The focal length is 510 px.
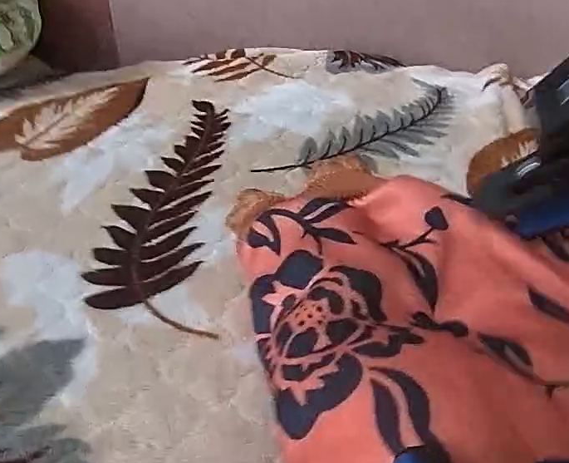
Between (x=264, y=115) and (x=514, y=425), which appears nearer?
(x=514, y=425)

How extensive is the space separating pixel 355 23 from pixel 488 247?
42.7 cm

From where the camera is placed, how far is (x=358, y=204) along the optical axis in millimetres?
221

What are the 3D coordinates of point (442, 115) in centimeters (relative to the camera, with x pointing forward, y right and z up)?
(42.9, 14.2, 10.3)

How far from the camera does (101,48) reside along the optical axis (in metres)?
0.517

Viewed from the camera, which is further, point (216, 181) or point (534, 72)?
point (534, 72)

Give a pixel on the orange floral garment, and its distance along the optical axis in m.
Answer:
(507,364), 0.149 m

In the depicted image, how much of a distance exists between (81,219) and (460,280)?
0.204 m

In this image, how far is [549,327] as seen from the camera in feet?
0.562

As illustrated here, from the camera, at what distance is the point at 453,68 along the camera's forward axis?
0.609 m

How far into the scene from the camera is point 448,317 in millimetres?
174

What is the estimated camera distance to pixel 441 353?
0.145 metres

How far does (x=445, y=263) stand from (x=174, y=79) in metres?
0.342

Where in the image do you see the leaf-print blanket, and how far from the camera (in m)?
[7,249], 0.249 m

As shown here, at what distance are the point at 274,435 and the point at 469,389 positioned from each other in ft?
0.259

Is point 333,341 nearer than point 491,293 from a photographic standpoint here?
Yes

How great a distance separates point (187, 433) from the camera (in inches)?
6.89

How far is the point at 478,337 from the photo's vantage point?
0.530 ft

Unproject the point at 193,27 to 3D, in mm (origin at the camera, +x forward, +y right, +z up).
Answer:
(527, -90, 228)
